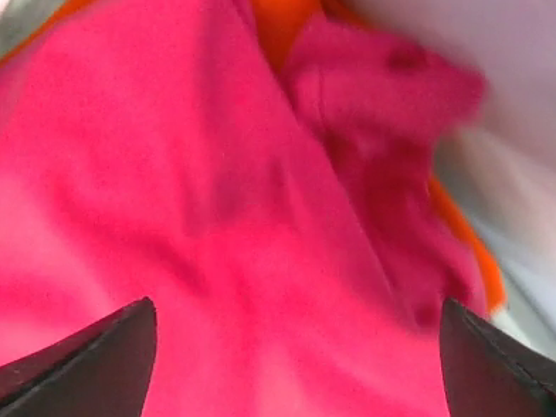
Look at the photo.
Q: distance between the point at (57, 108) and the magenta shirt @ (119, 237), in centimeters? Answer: I get 4.4 centimeters.
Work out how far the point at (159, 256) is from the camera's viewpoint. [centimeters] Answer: The camera is 18.7 centimeters from the point at (159, 256).
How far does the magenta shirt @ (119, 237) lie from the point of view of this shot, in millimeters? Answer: Depth: 184 millimeters.
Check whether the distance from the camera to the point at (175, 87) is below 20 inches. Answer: Yep.
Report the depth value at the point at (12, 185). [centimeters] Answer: Approximately 17.9 centimeters.
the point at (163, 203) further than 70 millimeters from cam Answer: Yep.
